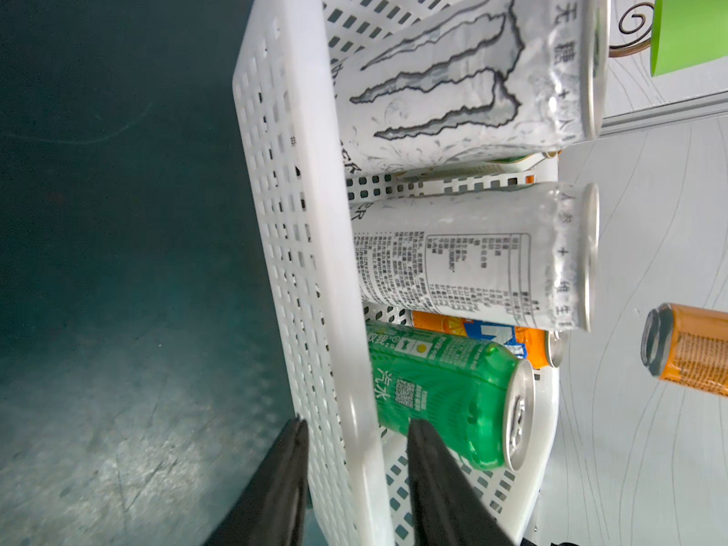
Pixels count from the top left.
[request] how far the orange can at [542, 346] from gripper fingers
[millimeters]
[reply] 161 millimeters.
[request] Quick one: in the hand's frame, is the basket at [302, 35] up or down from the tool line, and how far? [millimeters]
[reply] Up 100 millimeters.
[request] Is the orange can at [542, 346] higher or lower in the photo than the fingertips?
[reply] Higher.
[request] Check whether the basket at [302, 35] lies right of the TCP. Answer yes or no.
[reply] No.
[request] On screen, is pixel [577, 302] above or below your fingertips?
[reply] Above.
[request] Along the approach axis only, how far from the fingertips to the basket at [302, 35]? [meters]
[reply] 0.021 meters.
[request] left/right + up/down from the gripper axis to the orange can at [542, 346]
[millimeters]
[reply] Right 121 millimeters, down 49 millimeters.
